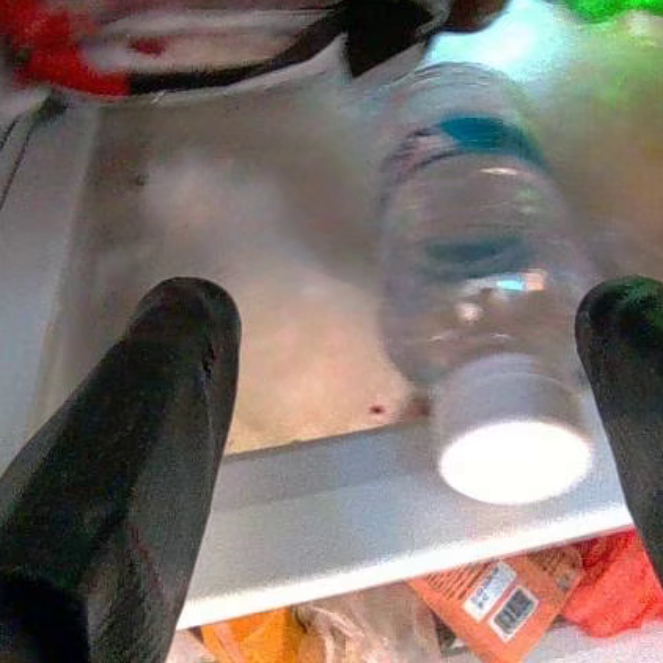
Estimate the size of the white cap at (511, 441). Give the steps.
Physical span ≈ 2.9 cm
Endpoints: (494, 355), (524, 503)
Span in pixels = √((524 - 494)² + (503 - 355)²) = 151 px
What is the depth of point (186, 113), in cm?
28.5
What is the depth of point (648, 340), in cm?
8.3
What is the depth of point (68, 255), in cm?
21.7
